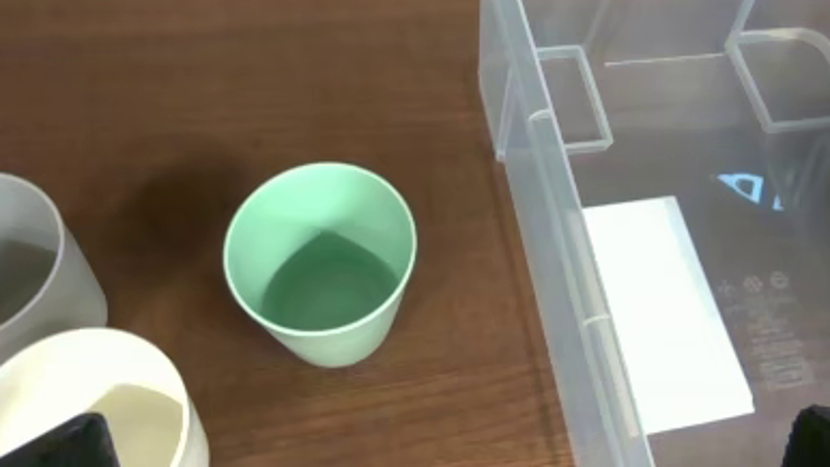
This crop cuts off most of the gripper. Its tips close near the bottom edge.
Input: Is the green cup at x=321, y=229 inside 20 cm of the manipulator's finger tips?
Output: No
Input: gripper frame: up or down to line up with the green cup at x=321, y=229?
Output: Down
